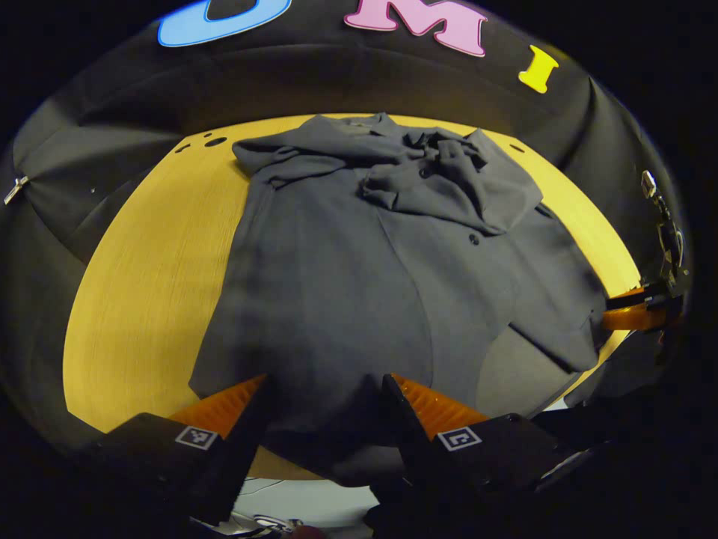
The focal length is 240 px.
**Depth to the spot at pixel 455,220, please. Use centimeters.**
It's roughly 22.4 cm from the lens.

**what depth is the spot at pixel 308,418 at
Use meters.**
About 0.121 m from the camera.

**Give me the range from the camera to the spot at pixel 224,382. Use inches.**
Its depth is about 5.0 in.

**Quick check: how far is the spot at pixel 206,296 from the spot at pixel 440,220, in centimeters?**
Around 23.6 cm, point to point.

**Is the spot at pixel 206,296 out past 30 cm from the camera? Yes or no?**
no

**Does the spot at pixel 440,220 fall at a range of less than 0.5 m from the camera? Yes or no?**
yes

